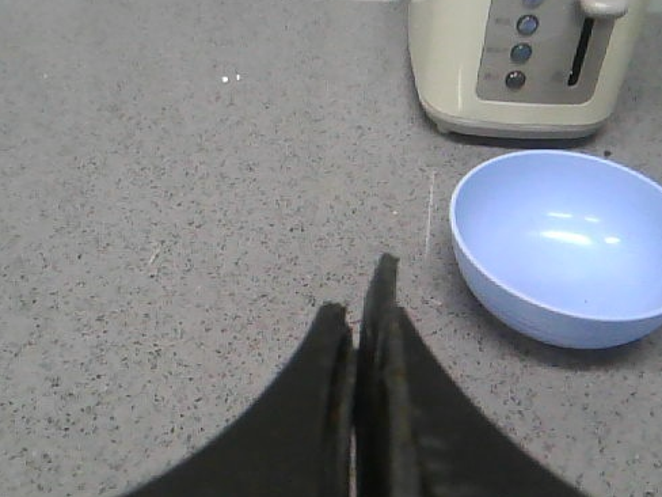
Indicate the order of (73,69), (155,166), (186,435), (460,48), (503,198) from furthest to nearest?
(73,69) → (155,166) → (460,48) → (503,198) → (186,435)

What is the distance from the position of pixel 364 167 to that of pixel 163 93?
0.189 meters

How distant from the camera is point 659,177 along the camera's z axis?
470 millimetres

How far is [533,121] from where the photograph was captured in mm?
470

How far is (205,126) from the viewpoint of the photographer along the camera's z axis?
515 mm

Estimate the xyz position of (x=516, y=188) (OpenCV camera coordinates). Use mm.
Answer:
(114, -37, 404)

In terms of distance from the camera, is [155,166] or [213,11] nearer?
[155,166]

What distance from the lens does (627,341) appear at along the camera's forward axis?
331 millimetres

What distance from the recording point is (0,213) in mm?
442

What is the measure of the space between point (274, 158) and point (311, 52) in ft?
0.546

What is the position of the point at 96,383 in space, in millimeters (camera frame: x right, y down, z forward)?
(-117, 67, 350)

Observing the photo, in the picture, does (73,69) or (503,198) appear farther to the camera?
(73,69)

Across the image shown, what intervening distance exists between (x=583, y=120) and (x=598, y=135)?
0.048m

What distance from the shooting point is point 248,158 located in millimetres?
486

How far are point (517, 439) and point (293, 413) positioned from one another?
0.274 metres

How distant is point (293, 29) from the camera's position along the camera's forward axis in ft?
2.097

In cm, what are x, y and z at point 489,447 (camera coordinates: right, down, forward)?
(1.7, 2.1, 7.2)

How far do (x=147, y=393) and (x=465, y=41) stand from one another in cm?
29.3

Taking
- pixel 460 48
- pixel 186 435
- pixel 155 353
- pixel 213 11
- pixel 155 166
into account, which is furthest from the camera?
pixel 213 11

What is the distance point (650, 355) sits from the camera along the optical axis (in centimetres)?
35.9

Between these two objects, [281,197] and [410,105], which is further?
[410,105]

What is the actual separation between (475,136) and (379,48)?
159 millimetres

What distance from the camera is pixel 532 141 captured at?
0.500m
